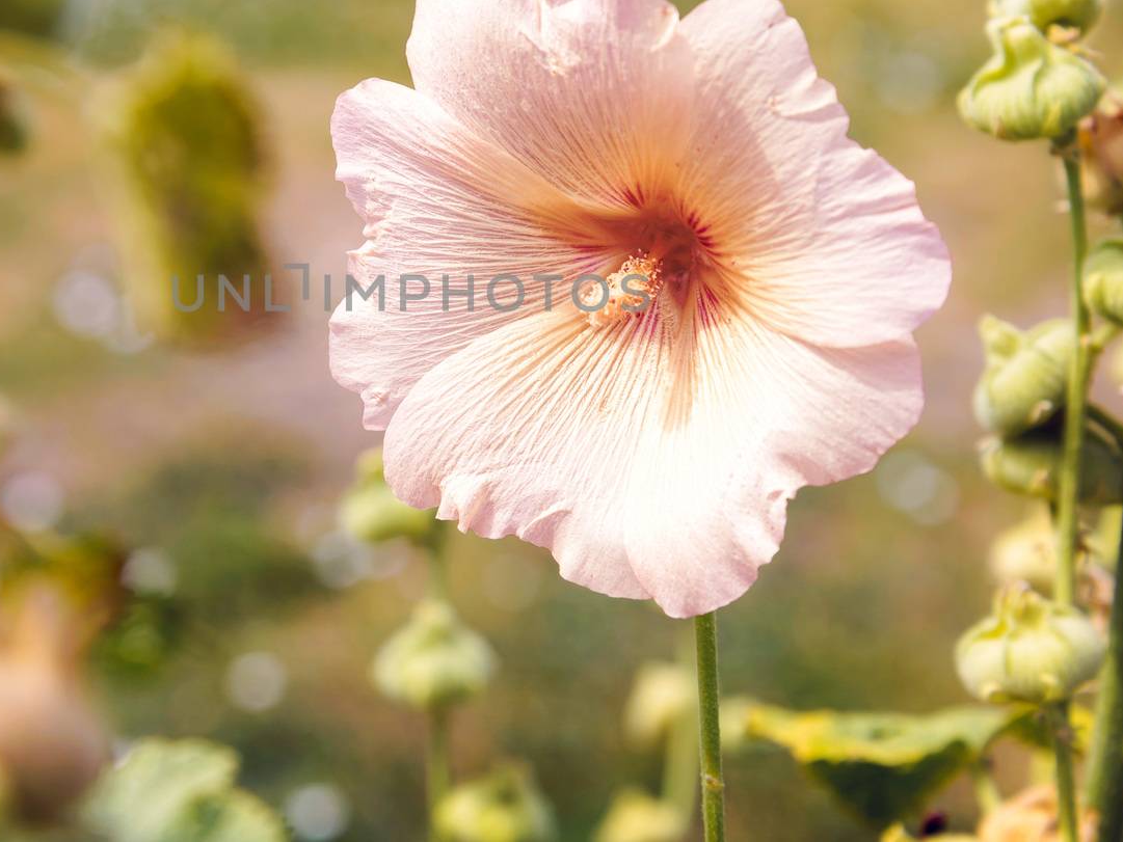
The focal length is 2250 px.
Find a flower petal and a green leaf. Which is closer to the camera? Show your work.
Flower petal: pixel (644, 442), depth ~ 32.7 cm
Green leaf: pixel (881, 751), depth ~ 38.7 cm
Depths: 32.7 < 38.7
Closer to the camera: flower petal
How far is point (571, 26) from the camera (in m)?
0.319
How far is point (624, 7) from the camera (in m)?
0.314
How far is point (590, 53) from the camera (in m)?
0.320
